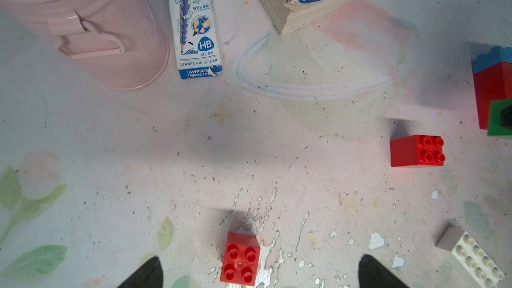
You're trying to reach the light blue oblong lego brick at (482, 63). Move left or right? right
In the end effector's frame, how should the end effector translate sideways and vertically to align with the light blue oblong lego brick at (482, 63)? right: 310 millimetres and up: 57 millimetres
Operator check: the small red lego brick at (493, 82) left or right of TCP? right
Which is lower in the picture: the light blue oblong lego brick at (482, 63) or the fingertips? the fingertips
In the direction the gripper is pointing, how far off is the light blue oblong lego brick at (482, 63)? 236 millimetres
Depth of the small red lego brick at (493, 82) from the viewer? 267 millimetres
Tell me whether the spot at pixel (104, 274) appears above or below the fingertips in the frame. below
